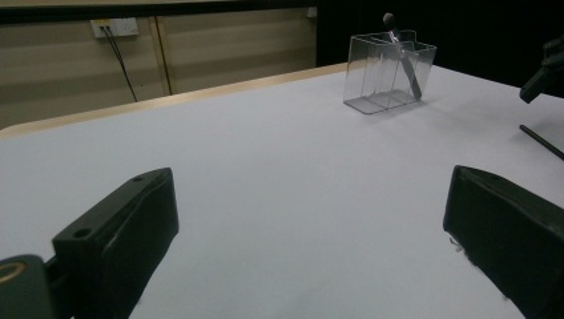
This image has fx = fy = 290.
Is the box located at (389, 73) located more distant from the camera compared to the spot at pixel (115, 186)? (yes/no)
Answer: Yes.
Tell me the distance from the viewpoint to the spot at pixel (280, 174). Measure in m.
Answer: 0.303
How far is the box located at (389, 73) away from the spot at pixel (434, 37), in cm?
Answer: 89.1
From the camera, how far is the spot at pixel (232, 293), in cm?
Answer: 19.3
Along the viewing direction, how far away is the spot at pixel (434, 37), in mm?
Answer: 1100
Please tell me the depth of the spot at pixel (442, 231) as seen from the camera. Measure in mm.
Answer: 241
